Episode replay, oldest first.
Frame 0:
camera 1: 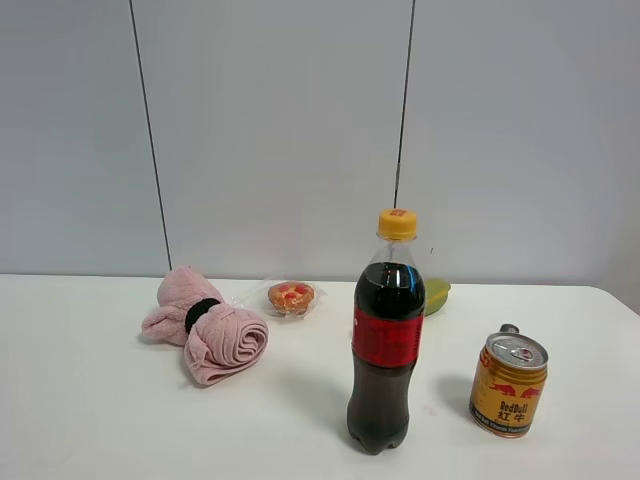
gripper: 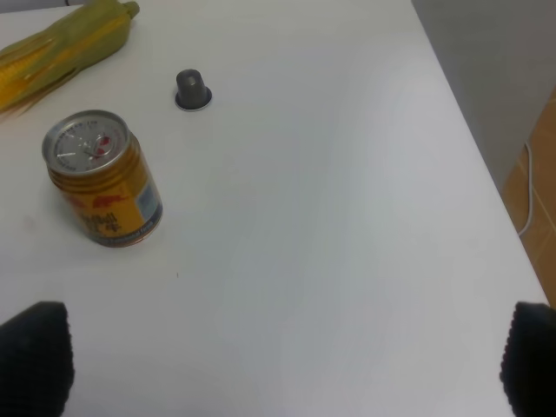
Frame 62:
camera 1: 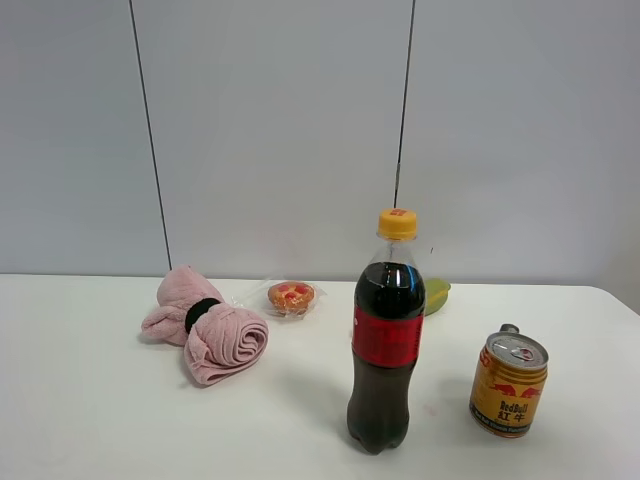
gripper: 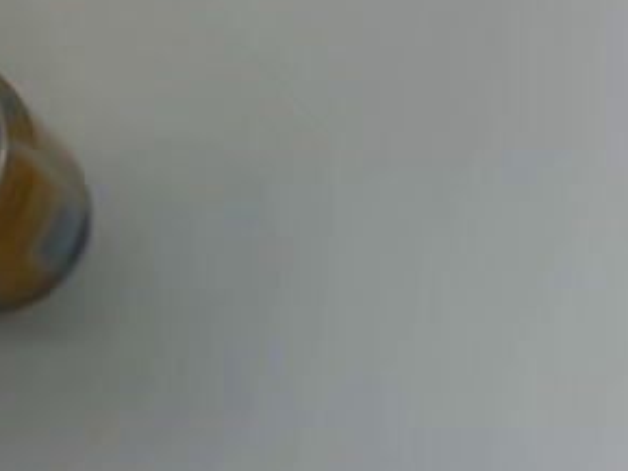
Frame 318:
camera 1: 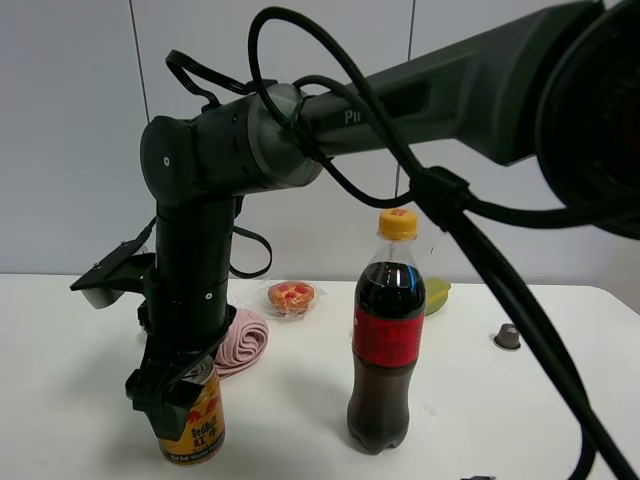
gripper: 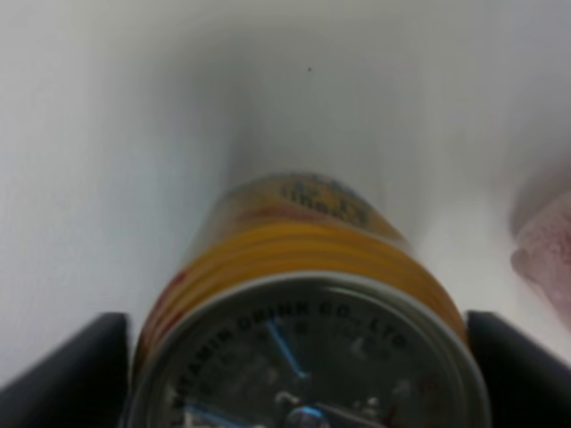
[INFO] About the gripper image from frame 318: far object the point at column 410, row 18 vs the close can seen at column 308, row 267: the point at column 410, row 18
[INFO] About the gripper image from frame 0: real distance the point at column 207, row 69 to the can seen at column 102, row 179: 23.6 cm
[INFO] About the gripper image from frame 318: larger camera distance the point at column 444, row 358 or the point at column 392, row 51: the point at column 392, row 51
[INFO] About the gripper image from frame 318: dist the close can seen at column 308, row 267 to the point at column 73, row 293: 10.6 cm
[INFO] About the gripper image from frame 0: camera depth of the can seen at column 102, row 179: 36.3 cm
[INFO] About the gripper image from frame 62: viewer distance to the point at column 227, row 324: 43.3 cm
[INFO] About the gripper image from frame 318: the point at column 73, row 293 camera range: 16.6 cm
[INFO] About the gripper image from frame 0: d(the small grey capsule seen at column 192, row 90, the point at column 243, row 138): 6.9 cm
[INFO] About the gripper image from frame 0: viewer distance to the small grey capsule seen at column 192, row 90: 50.7 cm
